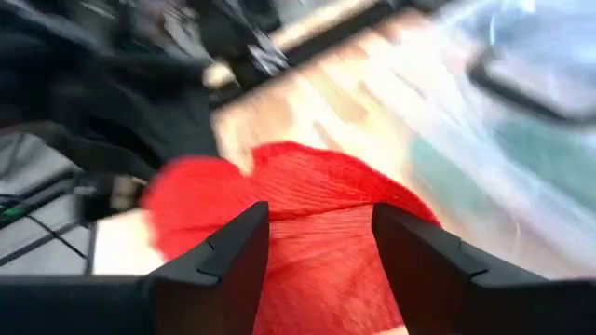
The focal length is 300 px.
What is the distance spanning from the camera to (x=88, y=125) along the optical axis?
0.145 metres

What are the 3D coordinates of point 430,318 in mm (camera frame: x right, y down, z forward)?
(32, 36, 70)

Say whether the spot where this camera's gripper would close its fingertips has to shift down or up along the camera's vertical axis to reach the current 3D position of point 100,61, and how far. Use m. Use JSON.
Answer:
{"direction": "up", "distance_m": 0.064}

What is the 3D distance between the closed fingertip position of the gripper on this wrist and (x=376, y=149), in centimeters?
32.9

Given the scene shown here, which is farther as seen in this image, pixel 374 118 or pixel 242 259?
pixel 374 118

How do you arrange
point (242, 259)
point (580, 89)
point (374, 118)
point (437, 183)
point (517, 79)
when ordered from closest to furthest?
point (242, 259), point (580, 89), point (517, 79), point (437, 183), point (374, 118)

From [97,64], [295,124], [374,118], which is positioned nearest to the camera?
[97,64]

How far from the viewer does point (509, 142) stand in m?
0.194

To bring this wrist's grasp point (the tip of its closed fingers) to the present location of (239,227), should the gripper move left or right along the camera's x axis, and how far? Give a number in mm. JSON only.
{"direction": "left", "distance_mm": 26}

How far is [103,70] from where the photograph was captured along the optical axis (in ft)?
0.433

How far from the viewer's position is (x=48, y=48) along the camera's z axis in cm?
13.4

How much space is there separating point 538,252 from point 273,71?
0.506 meters

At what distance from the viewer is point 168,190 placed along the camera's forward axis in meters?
0.131

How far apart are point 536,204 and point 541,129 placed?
0.178ft

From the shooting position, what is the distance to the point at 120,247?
18.32 inches

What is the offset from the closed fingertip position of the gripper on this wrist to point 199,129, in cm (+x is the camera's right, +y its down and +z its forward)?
(-5.9, -3.7, 4.2)

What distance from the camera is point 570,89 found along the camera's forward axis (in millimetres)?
196

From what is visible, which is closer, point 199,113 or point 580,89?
point 199,113

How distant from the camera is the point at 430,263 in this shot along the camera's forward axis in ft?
0.229

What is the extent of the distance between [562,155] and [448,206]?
168mm

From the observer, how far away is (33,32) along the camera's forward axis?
0.433 ft

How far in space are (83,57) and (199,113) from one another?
0.180 ft

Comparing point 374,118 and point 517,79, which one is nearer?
point 517,79

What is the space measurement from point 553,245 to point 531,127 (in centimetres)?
14.5

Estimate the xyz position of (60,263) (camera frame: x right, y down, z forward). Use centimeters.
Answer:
(-122.8, 51.1, 155.2)

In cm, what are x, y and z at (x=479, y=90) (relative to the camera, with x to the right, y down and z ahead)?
(13.8, -5.7, 22.6)

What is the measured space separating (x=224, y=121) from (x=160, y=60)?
17.47 inches
